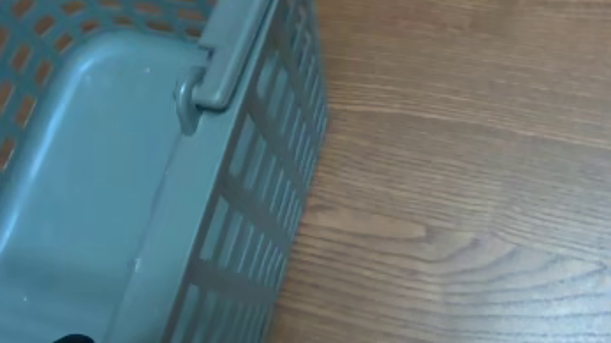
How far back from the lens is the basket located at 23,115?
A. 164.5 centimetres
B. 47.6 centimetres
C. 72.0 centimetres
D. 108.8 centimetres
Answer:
B
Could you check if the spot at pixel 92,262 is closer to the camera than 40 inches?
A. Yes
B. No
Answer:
A
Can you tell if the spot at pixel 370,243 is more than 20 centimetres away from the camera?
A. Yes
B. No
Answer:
A
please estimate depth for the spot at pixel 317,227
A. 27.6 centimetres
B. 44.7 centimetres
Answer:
B
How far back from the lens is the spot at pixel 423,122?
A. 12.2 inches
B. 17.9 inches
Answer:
B
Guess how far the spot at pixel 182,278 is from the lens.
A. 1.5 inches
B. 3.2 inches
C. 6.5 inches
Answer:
C
